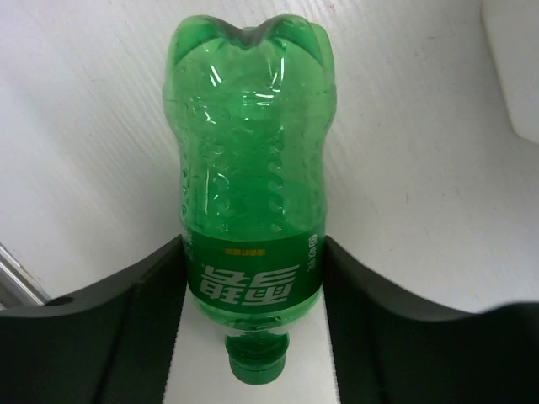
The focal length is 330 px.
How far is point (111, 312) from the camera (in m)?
0.077
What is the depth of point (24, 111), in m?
0.151
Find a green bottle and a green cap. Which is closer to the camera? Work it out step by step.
Green bottle: pixel (249, 98), depth ≈ 10.5 cm
Green cap: pixel (257, 355), depth ≈ 14.5 cm
Compare the depths: 10.5 < 14.5
Closer: green bottle
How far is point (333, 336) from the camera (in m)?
0.119
